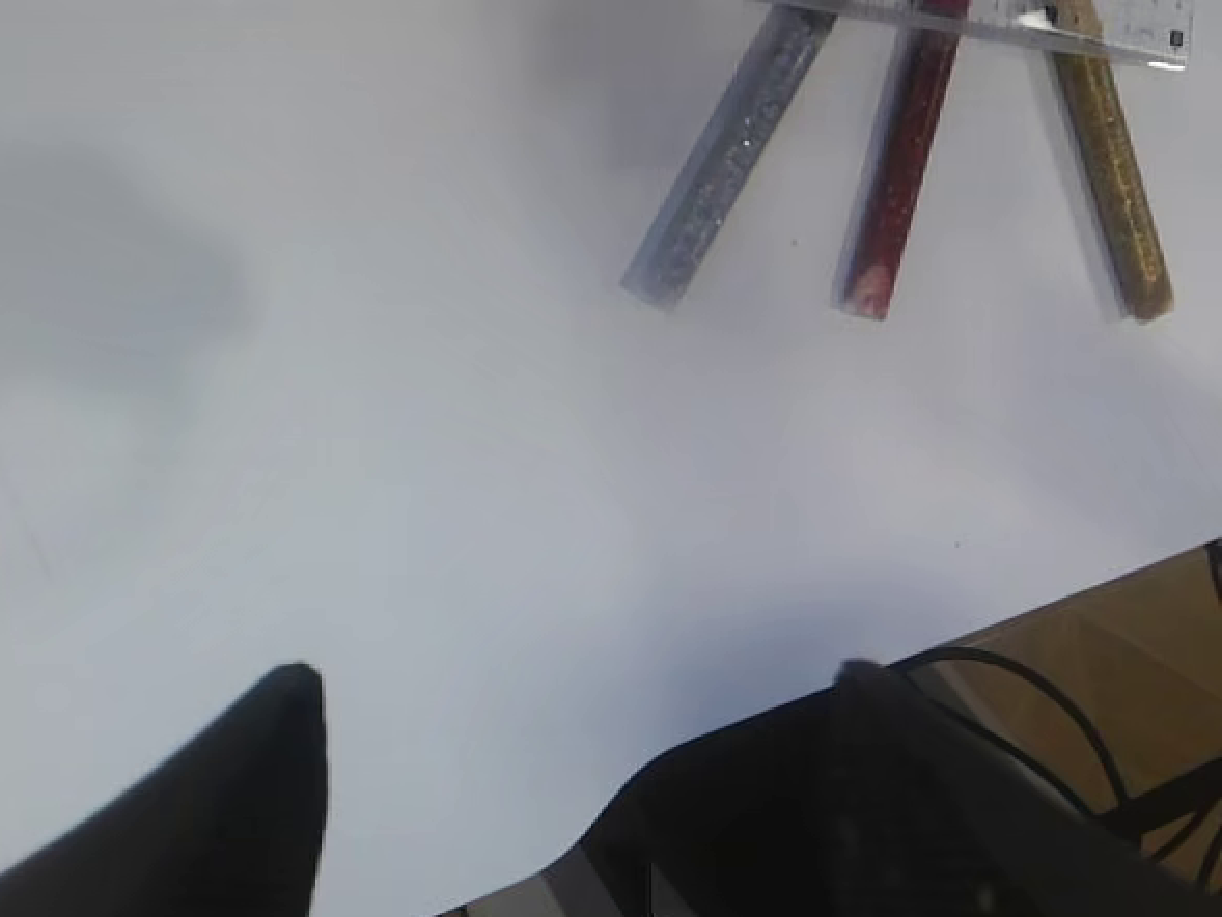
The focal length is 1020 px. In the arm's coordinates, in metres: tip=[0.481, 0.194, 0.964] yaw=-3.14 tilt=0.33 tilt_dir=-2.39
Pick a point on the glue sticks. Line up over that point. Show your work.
Glue sticks: pixel (901, 156)
Where the gripper would land: (409, 476)
Offset right in the picture ≈ 0.158 m
Offset up in the picture ≈ 0.101 m
Picture right, in the arm's axes = (cos(yaw), sin(yaw)) = (cos(-3.14), sin(-3.14)) = (-1.000, -0.002)
Picture up, in the arm's axes = (-sin(yaw), cos(yaw)) = (0.002, -1.000)
Move = offset right × picture right + offset up × picture up = 0.158 × (-1.000, -0.002) + 0.101 × (0.002, -1.000) = (-0.158, -0.101) m
Target = tip + move = (0.481, 0.194) + (-0.158, -0.101) = (0.323, 0.093) m
Distance to move = √((-0.158)² + (-0.101)²) = 0.188 m
Lined up to begin with (within 0.02 m)? 0.188 ≥ 0.02, so no
